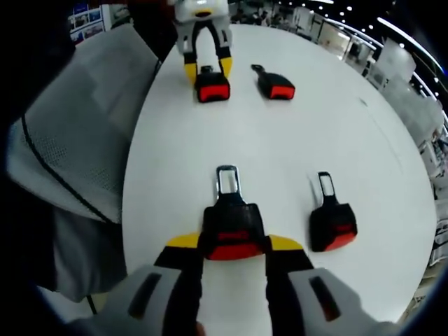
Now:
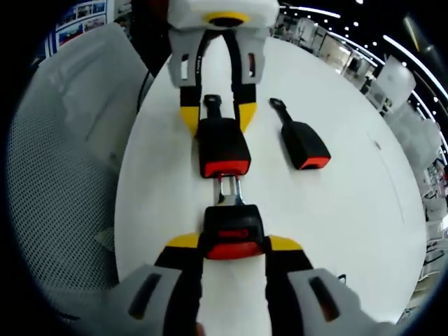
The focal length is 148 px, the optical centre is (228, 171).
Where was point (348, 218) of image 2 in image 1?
[326, 137]
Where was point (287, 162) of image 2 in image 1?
[261, 96]
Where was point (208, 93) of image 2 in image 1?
[204, 65]
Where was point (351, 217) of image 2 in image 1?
[328, 137]
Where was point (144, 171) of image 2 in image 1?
[158, 106]
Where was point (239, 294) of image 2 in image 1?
[220, 174]
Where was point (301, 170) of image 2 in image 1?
[272, 99]
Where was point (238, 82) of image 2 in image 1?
[218, 47]
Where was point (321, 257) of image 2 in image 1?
[299, 157]
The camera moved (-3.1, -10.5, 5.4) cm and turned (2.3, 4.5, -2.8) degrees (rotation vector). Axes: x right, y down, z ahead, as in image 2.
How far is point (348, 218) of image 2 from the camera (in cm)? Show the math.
In image 1: (326, 137)
Lens distortion: too large to triangulate
Depth by eye ≈ 15.1 cm
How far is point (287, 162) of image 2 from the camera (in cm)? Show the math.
In image 1: (261, 96)
Lens distortion: too large to triangulate
Depth by eye ≈ 18.0 cm
